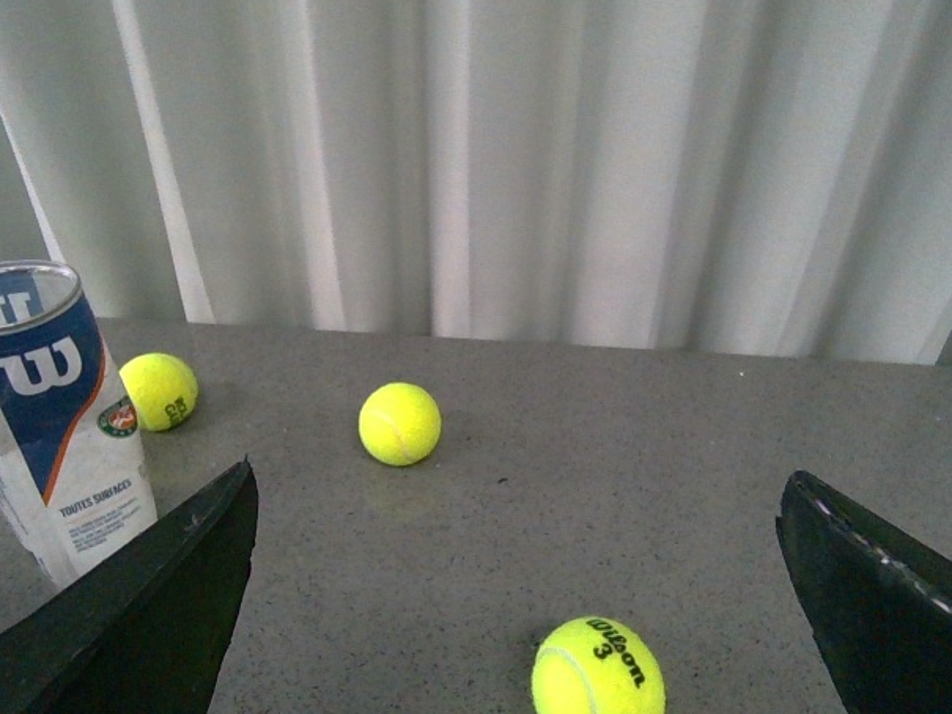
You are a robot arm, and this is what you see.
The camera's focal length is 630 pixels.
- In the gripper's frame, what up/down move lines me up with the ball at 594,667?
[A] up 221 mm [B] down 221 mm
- [B] down 221 mm
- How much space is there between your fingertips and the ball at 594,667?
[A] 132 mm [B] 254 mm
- [B] 254 mm
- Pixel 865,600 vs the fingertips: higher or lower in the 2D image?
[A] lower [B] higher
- [A] lower
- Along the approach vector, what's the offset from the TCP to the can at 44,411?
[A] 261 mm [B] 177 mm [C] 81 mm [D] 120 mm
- [B] 177 mm
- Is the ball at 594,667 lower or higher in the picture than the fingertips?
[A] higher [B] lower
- [B] lower
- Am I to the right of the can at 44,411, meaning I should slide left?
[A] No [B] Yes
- [B] Yes
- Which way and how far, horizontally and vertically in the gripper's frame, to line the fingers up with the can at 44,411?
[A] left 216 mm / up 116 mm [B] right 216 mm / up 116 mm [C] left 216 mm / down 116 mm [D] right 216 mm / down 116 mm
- [C] left 216 mm / down 116 mm
